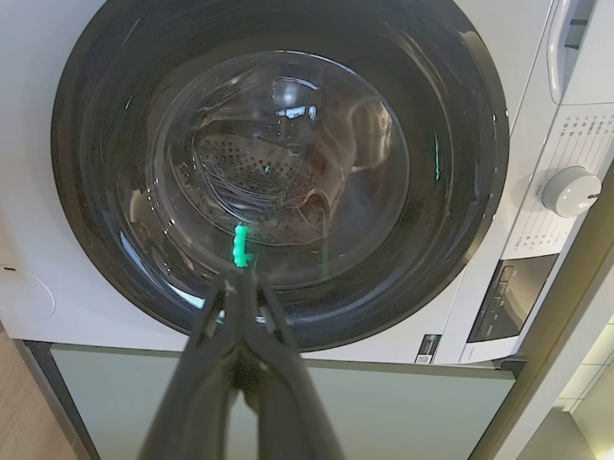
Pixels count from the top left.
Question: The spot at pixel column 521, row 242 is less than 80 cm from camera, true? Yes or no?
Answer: Yes.

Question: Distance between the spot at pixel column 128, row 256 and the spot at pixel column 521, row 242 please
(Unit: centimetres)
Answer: The straight-line distance between the spot at pixel column 128, row 256 and the spot at pixel column 521, row 242 is 46.1 cm.

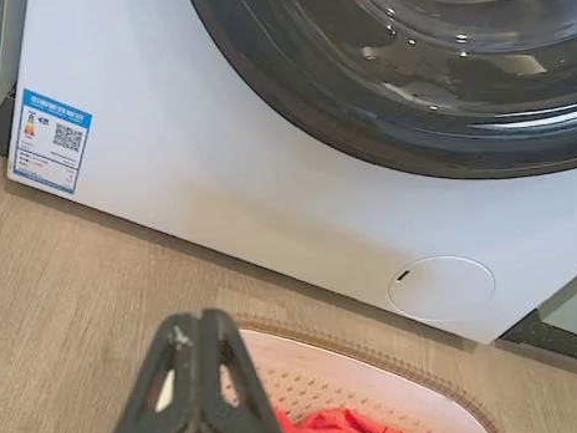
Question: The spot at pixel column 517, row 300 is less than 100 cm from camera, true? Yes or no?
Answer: Yes.

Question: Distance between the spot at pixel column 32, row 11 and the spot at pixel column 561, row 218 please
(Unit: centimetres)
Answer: The straight-line distance between the spot at pixel column 32, row 11 and the spot at pixel column 561, row 218 is 52.1 cm.

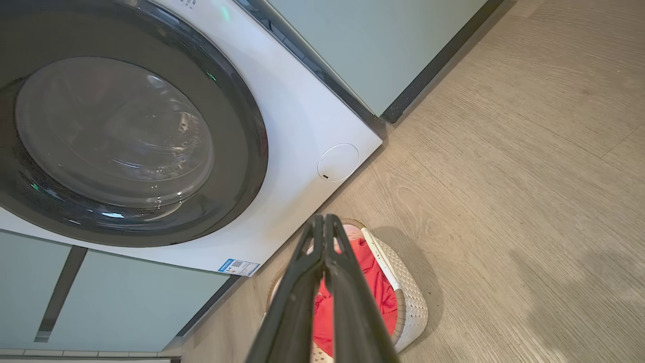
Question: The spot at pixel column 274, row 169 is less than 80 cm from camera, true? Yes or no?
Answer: Yes.

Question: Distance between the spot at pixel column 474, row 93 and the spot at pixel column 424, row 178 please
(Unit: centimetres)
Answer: The straight-line distance between the spot at pixel column 474, row 93 and the spot at pixel column 424, row 178 is 21.8 cm.

